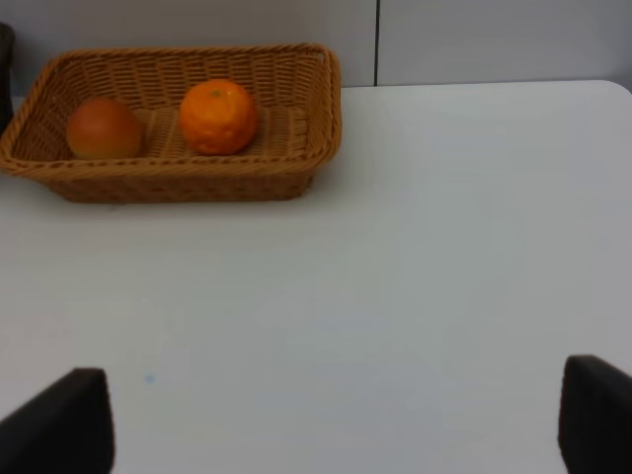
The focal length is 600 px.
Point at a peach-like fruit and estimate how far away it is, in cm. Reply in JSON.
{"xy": [102, 129], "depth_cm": 53.9}
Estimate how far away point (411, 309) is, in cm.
46.1
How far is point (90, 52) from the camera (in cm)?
60.5
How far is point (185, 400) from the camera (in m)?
0.42
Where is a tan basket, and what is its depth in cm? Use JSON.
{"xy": [178, 182], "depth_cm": 51.8}
